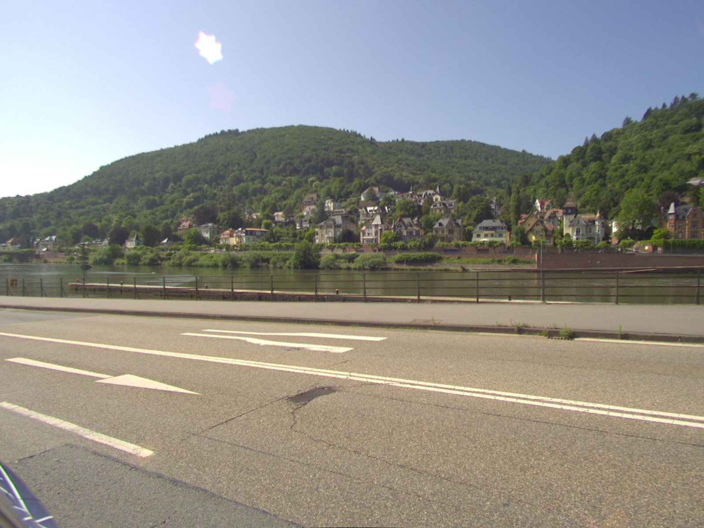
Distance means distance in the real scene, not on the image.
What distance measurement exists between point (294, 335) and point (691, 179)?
13.7 metres

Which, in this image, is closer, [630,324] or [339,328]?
[630,324]

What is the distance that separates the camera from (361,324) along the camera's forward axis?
11.8 metres

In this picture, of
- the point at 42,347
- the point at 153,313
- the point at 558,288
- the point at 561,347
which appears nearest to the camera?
the point at 561,347

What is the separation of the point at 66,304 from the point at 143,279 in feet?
13.5

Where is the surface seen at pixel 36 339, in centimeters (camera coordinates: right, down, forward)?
(-767, 179, 1076)

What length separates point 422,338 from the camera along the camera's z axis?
397 inches

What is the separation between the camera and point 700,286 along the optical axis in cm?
1205

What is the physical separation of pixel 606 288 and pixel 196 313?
1348 centimetres

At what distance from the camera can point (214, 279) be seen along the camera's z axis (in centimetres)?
1858

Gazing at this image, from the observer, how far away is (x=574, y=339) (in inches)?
367

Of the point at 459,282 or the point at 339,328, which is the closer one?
the point at 339,328

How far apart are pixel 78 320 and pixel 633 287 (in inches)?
716

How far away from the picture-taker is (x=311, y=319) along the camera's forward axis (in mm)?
13018

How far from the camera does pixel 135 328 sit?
13.1 metres

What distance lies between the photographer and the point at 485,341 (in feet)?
30.5

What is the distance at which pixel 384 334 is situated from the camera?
10665mm

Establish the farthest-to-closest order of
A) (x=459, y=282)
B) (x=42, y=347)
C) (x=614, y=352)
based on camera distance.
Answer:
(x=459, y=282) → (x=42, y=347) → (x=614, y=352)

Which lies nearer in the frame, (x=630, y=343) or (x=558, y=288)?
(x=630, y=343)

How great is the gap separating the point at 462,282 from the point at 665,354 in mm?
7280

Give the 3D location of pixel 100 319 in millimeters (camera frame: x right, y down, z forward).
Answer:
(-9217, 1964, 16187)

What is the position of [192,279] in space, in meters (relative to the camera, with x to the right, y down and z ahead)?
(-6.96, 0.66, 19.26)

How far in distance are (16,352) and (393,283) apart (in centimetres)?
1055
